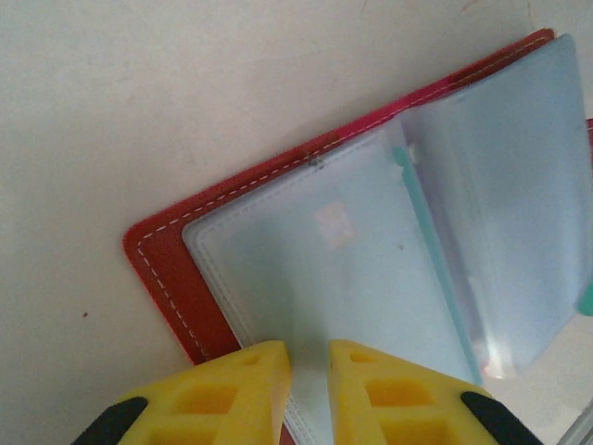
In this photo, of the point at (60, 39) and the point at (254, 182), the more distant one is the point at (254, 182).
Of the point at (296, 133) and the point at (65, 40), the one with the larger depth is the point at (296, 133).
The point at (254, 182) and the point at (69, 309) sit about 49 millimeters from each other.
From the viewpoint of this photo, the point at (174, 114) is 81 millimeters away.
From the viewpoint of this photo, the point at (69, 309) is 76 millimeters away.
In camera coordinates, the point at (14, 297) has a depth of 71 millimeters.
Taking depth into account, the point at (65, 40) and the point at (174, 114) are 23 millimeters apart.
